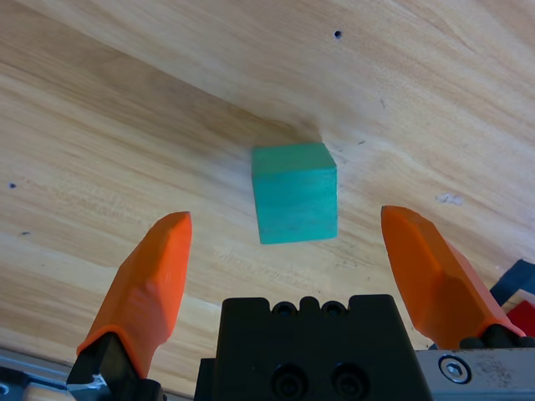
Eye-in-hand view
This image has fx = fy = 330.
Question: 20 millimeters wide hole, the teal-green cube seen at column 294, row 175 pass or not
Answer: no

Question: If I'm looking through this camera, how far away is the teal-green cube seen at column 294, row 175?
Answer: 6.0 inches

